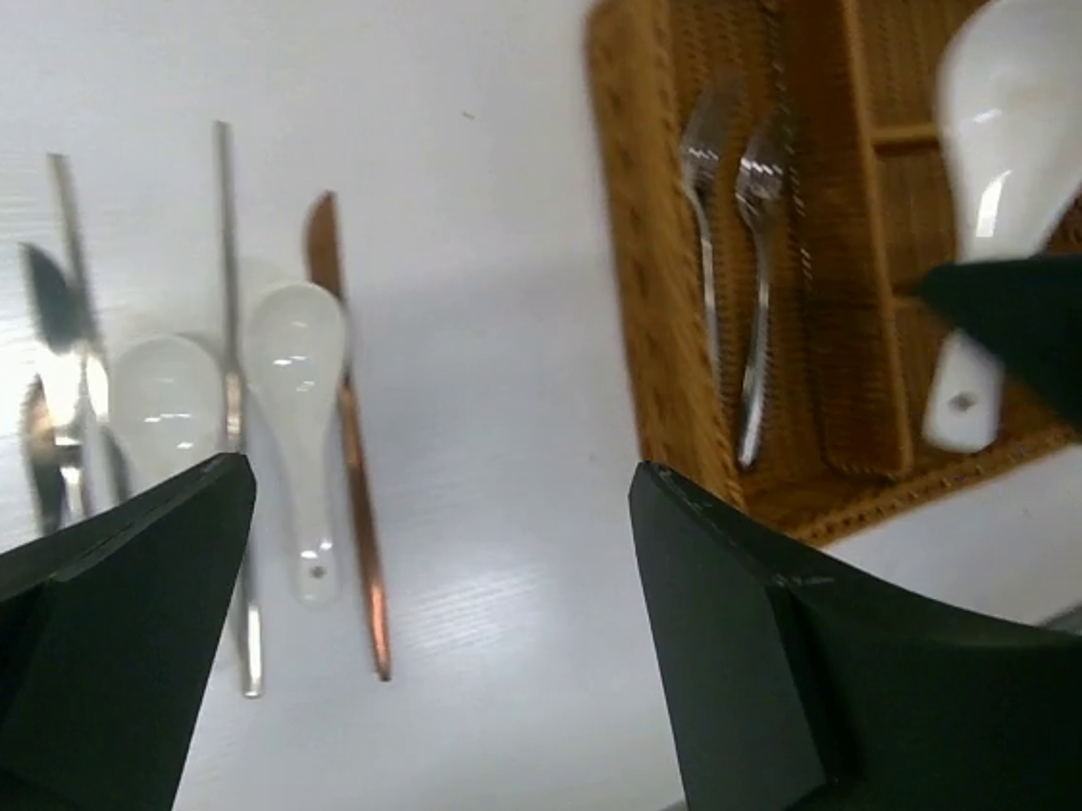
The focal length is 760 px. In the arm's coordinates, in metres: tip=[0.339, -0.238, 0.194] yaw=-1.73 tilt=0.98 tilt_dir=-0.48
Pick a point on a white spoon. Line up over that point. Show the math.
White spoon: pixel (297, 326)
Going straight down, the gripper lands at: (268, 440)
Offset right in the image ~ 0.007 m
Offset up in the image ~ 0.045 m
Image right, in the arm's axes = (cos(yaw), sin(yaw)) = (cos(-1.73), sin(-1.73)) = (-0.159, -0.987)
Image up, in the arm's axes = (-sin(yaw), cos(yaw)) = (0.987, -0.159)
Move = offset right * image right + offset up * image up = 0.007 * (-0.159, -0.987) + 0.045 * (0.987, -0.159) = (0.043, -0.014) m
Target = tip + move = (0.339, -0.238) + (0.043, -0.014) = (0.382, -0.252) m
Length of the move = sqrt(0.043**2 + (-0.014)**2) = 0.045 m
Lined up to begin with (within 0.02 m)? 0.045 >= 0.02, so no
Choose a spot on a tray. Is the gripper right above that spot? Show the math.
Tray: pixel (836, 18)
Going straight down, the gripper lands at: (268, 440)
Offset right in the image ~ 0.254 m
Offset up in the image ~ 0.204 m
Image right, in the arm's axes = (cos(yaw), sin(yaw)) = (cos(-1.73), sin(-1.73)) = (-0.159, -0.987)
Image up, in the arm's axes = (-sin(yaw), cos(yaw)) = (0.987, -0.159)
Move = offset right * image right + offset up * image up = 0.254 * (-0.159, -0.987) + 0.204 * (0.987, -0.159) = (0.161, -0.283) m
Target = tip + move = (0.339, -0.238) + (0.161, -0.283) = (0.500, -0.521) m
Length of the move = sqrt(0.161**2 + (-0.283)**2) = 0.326 m
Lined up (within 0.02 m)? 0.326 >= 0.02, so no
